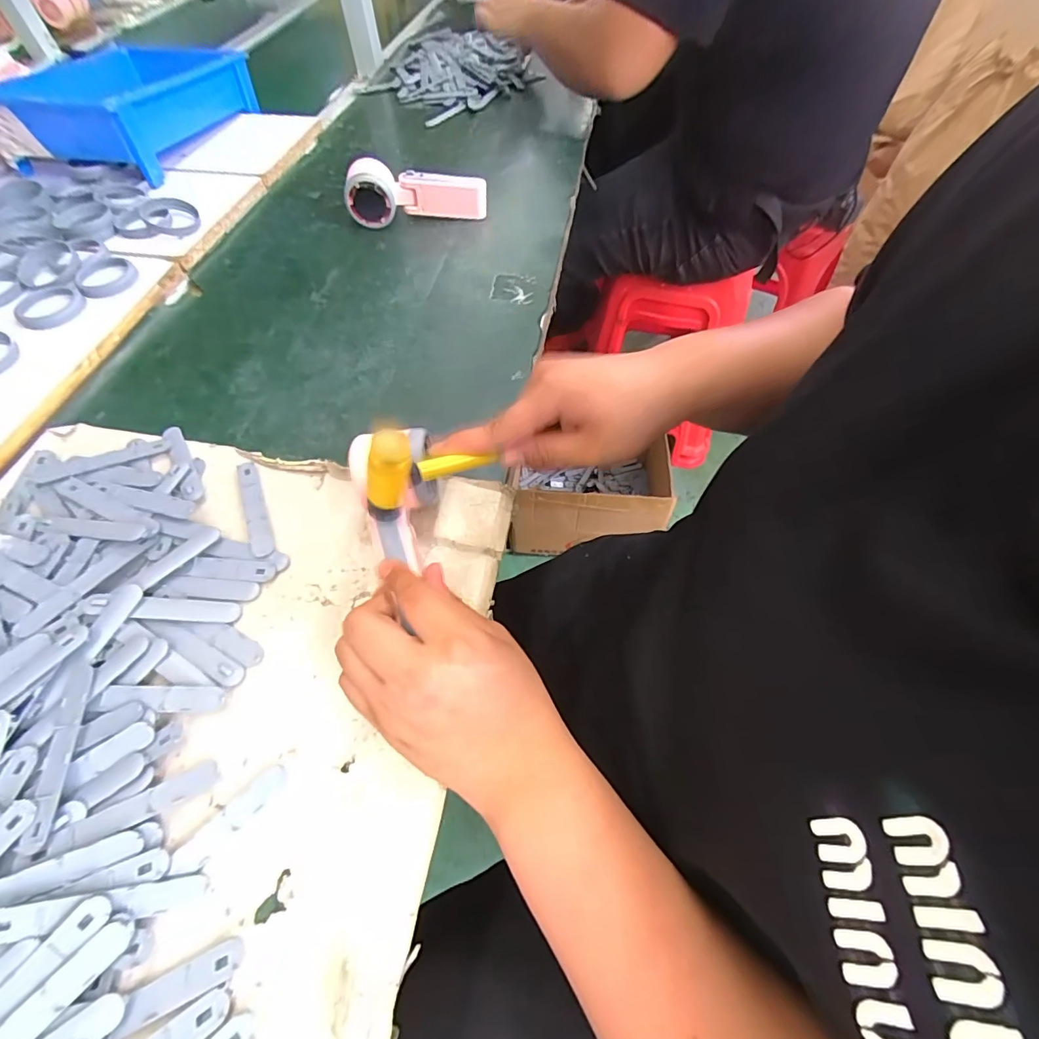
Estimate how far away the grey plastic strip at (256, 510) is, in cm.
36.7
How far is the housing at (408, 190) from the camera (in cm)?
57.6
